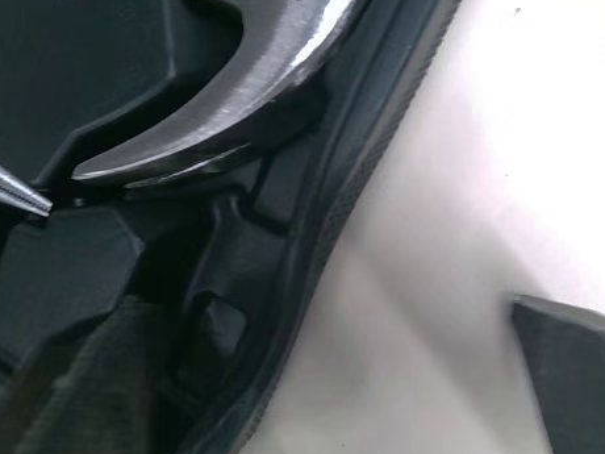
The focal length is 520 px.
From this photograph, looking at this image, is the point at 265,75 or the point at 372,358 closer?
the point at 265,75

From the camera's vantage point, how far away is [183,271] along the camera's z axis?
110 mm

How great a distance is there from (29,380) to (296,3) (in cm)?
6.9

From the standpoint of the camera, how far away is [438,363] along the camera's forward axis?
0.360 feet

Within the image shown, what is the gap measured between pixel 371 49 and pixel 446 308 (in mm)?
55

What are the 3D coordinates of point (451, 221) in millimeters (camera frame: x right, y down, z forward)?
(31, -1, 110)

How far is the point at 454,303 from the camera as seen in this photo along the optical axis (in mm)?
109

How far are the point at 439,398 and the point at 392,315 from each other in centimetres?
2.0

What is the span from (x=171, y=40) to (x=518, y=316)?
0.276 feet

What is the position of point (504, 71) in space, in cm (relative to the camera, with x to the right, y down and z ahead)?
(4.1, -3.2, 10.7)

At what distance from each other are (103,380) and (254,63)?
0.055 m

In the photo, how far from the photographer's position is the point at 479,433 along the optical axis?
0.349ft

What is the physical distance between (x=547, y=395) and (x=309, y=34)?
0.237 feet

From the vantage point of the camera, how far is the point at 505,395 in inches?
4.13

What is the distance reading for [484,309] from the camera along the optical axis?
10.7 cm

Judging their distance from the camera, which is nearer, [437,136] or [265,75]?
[265,75]

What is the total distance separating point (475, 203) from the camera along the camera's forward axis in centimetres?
10.8

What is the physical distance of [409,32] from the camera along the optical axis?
0.086 m

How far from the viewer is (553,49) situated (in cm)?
10.5

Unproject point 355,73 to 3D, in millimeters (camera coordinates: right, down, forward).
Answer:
(9, -26, 90)
